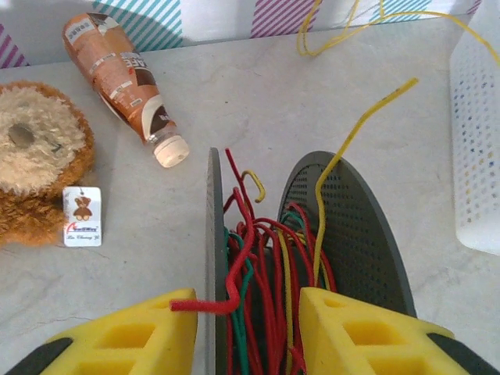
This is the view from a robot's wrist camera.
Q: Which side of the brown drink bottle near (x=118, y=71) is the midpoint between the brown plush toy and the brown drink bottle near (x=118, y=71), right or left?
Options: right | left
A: left
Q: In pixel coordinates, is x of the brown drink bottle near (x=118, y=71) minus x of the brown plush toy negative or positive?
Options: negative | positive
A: positive
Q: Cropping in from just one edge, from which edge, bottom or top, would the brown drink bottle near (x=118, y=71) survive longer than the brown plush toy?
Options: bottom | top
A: bottom
